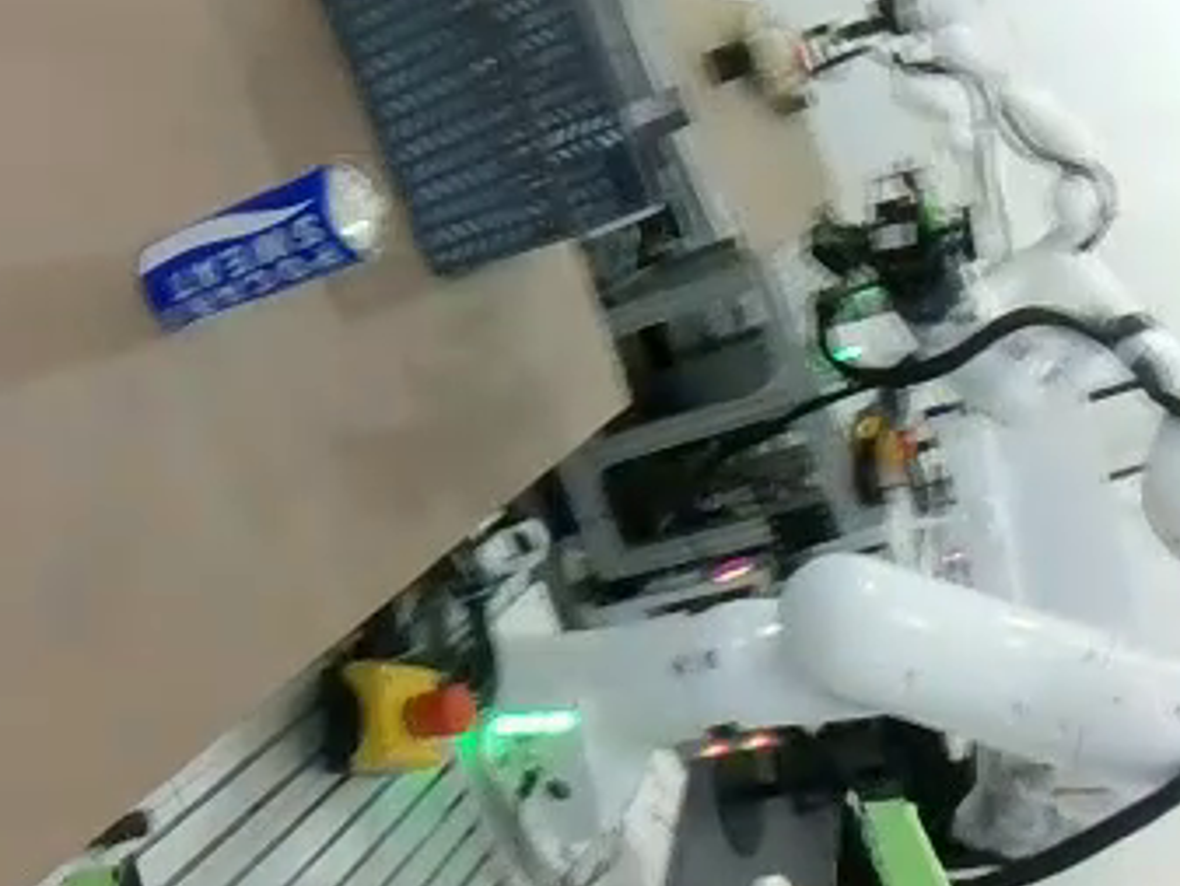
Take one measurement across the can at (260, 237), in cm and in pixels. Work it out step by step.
True span ~ 5.0 cm
Endpoints: (247, 200), (279, 289)
Apparent span = sqrt((279 - 247)**2 + (289 - 200)**2) = 95 px
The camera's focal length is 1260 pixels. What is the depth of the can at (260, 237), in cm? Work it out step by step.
Distance from the camera = focal length * true span / apparent span = 1260 * 5.0 / 95 = 66.3 cm
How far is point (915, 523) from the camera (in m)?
2.901
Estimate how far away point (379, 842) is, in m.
0.954
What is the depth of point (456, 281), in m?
0.979
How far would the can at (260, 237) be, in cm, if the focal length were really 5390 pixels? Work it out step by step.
Distance from the camera = focal length * true span / apparent span = 5390 * 5.0 / 95 = 283.7 cm
